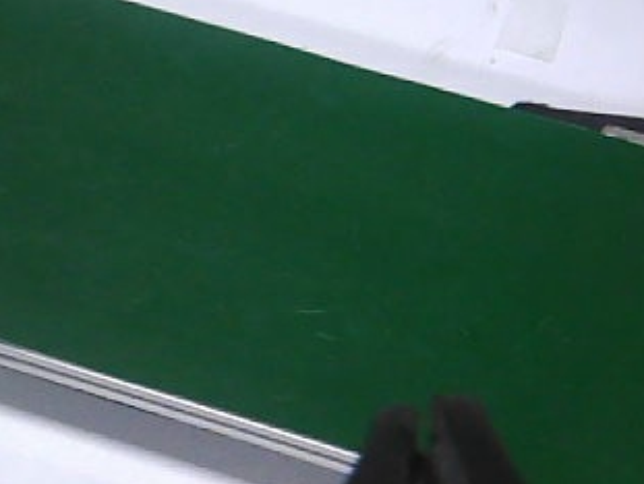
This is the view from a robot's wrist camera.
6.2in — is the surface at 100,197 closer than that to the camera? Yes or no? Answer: No
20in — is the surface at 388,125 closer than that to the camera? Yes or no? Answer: Yes
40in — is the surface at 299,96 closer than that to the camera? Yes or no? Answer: Yes
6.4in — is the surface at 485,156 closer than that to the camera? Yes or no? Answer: No
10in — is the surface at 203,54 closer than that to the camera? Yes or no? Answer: No
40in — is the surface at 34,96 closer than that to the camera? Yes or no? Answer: Yes
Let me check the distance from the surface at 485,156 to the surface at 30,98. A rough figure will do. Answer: 7in
